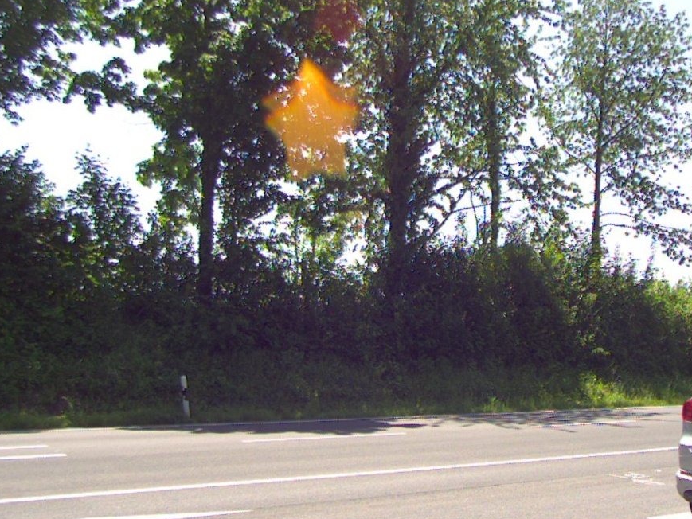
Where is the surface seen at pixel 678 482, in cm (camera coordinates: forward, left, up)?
(488, -214, -138)

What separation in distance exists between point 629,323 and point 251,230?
15.9 m

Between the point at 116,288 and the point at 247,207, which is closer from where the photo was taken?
the point at 116,288

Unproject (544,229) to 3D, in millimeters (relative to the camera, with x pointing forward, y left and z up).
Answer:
(30610, -7733, 1084)

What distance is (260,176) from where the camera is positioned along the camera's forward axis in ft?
80.3

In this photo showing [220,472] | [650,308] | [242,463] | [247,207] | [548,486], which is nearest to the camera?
[548,486]

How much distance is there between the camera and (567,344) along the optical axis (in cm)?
2766

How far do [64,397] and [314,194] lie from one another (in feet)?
37.9

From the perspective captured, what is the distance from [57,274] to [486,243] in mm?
15273

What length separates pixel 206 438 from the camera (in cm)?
1150

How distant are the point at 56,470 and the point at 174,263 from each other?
13672mm

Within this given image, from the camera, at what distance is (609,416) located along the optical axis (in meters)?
5.73

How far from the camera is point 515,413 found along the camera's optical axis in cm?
1678

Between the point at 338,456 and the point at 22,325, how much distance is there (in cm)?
1139

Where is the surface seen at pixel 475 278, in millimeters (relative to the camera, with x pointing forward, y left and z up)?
(26395, -4364, -616)

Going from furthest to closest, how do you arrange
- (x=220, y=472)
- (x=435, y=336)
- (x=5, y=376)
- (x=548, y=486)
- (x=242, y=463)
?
1. (x=435, y=336)
2. (x=5, y=376)
3. (x=242, y=463)
4. (x=220, y=472)
5. (x=548, y=486)

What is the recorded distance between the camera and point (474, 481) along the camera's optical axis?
8018mm

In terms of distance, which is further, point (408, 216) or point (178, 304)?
point (408, 216)

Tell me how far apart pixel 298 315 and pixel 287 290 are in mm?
925

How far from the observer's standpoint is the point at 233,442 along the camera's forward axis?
35.3 feet

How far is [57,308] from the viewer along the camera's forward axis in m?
18.3

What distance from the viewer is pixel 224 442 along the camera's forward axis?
35.5 ft

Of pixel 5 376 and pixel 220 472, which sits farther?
pixel 5 376
